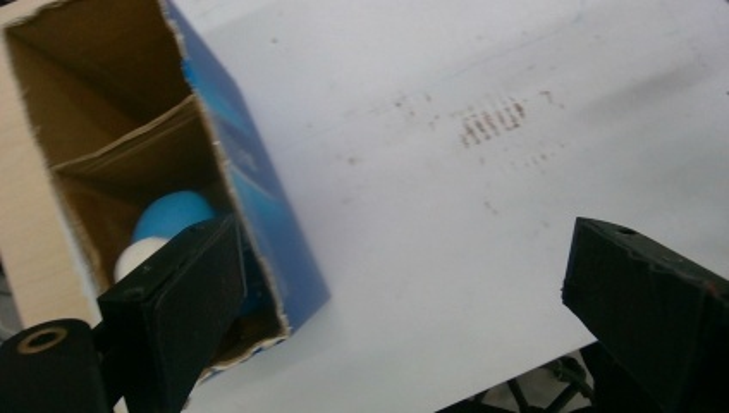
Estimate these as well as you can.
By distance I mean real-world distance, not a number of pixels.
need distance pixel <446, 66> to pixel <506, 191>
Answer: Roughly 14.4 cm.
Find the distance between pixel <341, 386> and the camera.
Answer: Roughly 36.5 cm.
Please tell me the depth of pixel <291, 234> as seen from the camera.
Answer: Roughly 31.9 cm.
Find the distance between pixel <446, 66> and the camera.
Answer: Roughly 38.9 cm.
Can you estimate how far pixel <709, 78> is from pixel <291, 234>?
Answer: Roughly 44.6 cm.
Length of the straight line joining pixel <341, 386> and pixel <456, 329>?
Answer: Roughly 12.6 cm.
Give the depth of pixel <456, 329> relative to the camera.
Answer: Roughly 36.6 cm.
